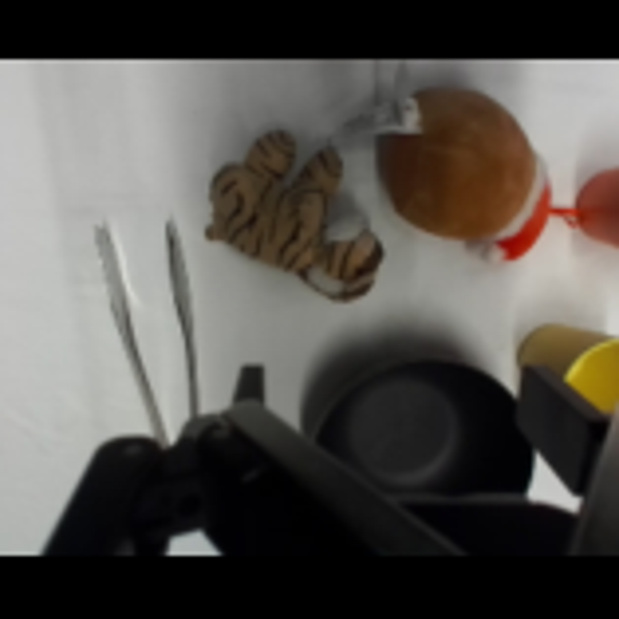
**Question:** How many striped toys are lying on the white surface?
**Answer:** There is one striped toy.

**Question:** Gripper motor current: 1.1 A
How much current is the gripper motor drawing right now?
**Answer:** The gripper motor is drawing 1.1 A.

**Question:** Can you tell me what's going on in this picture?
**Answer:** A black gripper hovers over a white surface holding a striped plush toy, a black pan or bowl, metal tongs, a round brown object and a few colourful items.

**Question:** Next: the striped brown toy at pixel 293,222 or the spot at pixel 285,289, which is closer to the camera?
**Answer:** the striped brown toy at pixel 293,222

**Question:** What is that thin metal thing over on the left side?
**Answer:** A pair of metal tongs

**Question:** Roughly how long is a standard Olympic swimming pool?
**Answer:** An Olympic swimming pool is 50 metres long.

